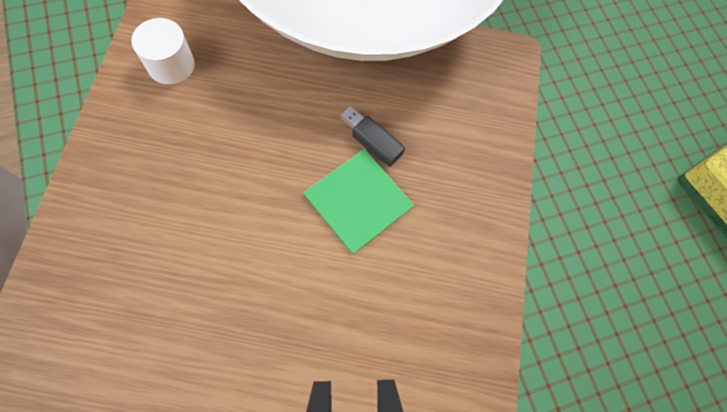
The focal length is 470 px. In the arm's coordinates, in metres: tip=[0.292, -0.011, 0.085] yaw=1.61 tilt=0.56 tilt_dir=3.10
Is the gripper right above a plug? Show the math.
Plug: pixel (374, 136)
Spot straight below the gripper: (342, 384)
Gap right in the image ≈ 0.019 m
Gap up in the image ≈ 0.135 m
Image right, in the arm's axes = (cos(yaw), sin(yaw)) = (cos(1.61), sin(1.61)) = (-0.039, 0.999)
Image up, in the arm's axes = (-sin(yaw), cos(yaw)) = (-0.999, -0.039)
Move = gap right × image right + gap up × image up = 0.019 × (-0.039, 0.999) + 0.135 × (-0.999, -0.039) = (-0.136, 0.014) m
New position = tip + move = (0.292, -0.011) + (-0.136, 0.014) = (0.156, 0.003) m
Length of the move = √((-0.136)² + 0.014²) = 0.137 m
Lined up (within 0.02 m)? 0.137 ≥ 0.02, so no
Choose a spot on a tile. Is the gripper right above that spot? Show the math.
Tile: pixel (358, 201)
Spot straight below the gripper: (342, 384)
Gap right in the image ≈ 0.010 m
Gap up in the image ≈ 0.099 m
Image right, in the arm's axes = (cos(yaw), sin(yaw)) = (cos(1.61), sin(1.61)) = (-0.039, 0.999)
Image up, in the arm's axes = (-sin(yaw), cos(yaw)) = (-0.999, -0.039)
Move = gap right × image right + gap up × image up = 0.010 × (-0.039, 0.999) + 0.099 × (-0.999, -0.039) = (-0.099, 0.006) m
New position = tip + move = (0.292, -0.011) + (-0.099, 0.006) = (0.193, -0.005) m
Length of the move = √((-0.099)² + 0.006²) = 0.099 m
Lined up (within 0.02 m)? 0.099 ≥ 0.02, so no
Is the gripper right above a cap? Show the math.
Cap: pixel (163, 51)
Spot straight below the gripper: (342, 384)
Gap right in the image ≈ -0.101 m
Gap up in the image ≈ 0.181 m
Image right, in the arm's axes = (cos(yaw), sin(yaw)) = (cos(1.61), sin(1.61)) = (-0.039, 0.999)
Image up, in the arm's axes = (-sin(yaw), cos(yaw)) = (-0.999, -0.039)
Move = gap right × image right + gap up × image up = -0.101 × (-0.039, 0.999) + 0.181 × (-0.999, -0.039) = (-0.177, -0.108) m
New position = tip + move = (0.292, -0.011) + (-0.177, -0.108) = (0.115, -0.119) m
Length of the move = √((-0.177)² + (-0.108)²) = 0.207 m
Lined up (within 0.02 m)? 0.207 ≥ 0.02, so no
